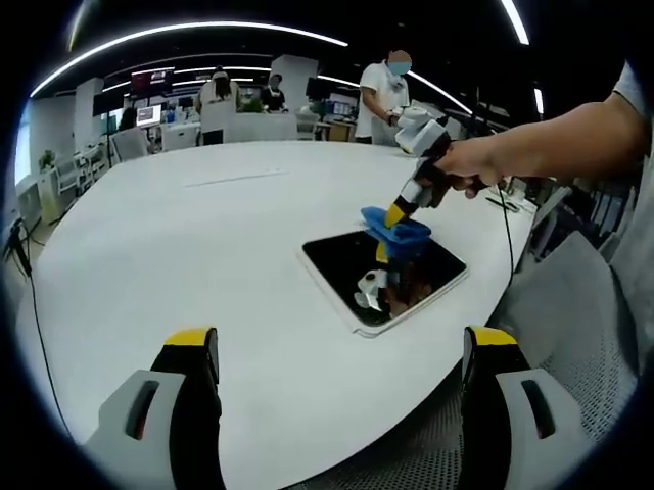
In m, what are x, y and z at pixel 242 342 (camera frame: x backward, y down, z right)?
(-0.181, 0.092, -0.090)

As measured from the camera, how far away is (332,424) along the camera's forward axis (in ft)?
0.428

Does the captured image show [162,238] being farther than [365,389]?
Yes

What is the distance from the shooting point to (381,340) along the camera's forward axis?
0.680 ft

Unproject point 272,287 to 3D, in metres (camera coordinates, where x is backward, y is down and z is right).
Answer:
(-0.248, 0.048, -0.076)

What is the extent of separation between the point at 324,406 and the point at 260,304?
0.425 ft

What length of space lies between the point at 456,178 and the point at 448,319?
0.204 metres

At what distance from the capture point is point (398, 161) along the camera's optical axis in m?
1.045

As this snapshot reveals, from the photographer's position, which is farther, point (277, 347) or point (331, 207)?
point (331, 207)

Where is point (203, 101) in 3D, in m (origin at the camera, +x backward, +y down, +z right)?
(-1.264, -1.239, -1.124)

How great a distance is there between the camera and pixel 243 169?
60.9 centimetres

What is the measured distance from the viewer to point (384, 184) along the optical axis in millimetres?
663

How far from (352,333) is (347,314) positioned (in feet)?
0.076

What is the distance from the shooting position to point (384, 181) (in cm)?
69.5

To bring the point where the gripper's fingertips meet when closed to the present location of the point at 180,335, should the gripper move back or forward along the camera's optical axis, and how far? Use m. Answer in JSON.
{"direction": "back", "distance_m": 0.046}

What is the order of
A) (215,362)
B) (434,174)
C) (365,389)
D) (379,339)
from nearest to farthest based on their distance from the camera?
(215,362)
(365,389)
(379,339)
(434,174)

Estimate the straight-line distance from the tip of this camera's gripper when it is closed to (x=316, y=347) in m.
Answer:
0.084

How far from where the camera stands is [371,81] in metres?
1.308

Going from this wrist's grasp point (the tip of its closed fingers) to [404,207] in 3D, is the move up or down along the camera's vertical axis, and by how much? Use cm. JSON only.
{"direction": "up", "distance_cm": 11.2}

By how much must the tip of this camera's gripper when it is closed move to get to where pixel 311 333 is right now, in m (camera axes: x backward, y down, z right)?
(-0.081, 0.036, -0.023)

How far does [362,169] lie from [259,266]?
0.622 meters

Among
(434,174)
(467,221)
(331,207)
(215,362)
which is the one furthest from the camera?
(467,221)

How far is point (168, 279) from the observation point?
21.9cm

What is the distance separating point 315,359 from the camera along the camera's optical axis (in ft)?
0.593

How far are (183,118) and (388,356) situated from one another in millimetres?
5415

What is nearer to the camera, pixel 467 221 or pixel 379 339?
pixel 379 339

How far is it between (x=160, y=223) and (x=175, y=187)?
0.218 metres
